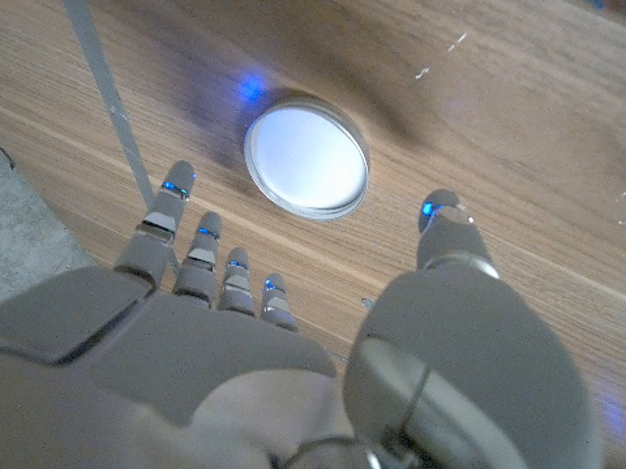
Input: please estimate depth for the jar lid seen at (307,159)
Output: 7.2 inches.
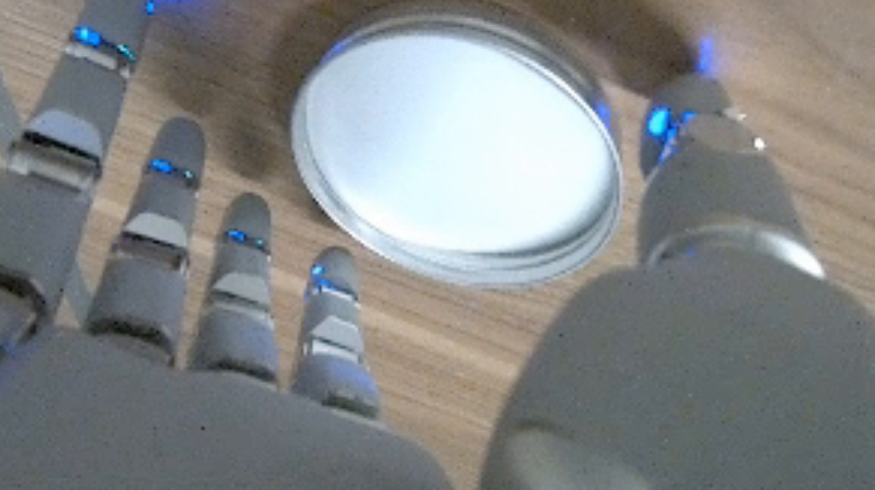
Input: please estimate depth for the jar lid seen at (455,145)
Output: 6.4 inches.
